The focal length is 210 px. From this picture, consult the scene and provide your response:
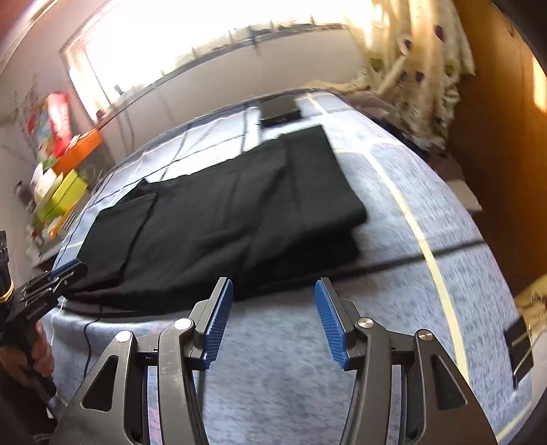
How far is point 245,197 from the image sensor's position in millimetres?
188

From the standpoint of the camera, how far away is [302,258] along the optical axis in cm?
13.9

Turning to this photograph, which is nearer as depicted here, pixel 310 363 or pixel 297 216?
pixel 310 363

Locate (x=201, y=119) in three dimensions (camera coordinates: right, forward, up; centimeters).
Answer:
(-18.8, 48.0, 28.9)

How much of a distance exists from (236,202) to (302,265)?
0.088 m

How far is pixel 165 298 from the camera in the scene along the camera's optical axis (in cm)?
15.1

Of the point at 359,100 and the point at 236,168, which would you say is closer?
the point at 236,168

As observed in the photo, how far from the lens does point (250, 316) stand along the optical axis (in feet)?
0.437

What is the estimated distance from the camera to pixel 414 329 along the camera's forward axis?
9.5 cm

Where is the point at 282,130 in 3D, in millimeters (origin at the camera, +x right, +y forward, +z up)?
(17, 317, 161)

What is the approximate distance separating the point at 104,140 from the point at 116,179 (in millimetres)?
424

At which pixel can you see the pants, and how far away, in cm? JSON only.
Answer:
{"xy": [222, 212], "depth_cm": 19.0}

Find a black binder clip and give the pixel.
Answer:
[520, 346]

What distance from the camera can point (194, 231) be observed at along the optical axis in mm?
193

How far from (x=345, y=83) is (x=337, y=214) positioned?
701 millimetres

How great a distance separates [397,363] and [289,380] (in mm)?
64

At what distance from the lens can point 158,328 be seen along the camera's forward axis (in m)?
0.138

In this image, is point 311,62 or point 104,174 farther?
point 104,174

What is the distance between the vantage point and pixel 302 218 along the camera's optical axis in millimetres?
150
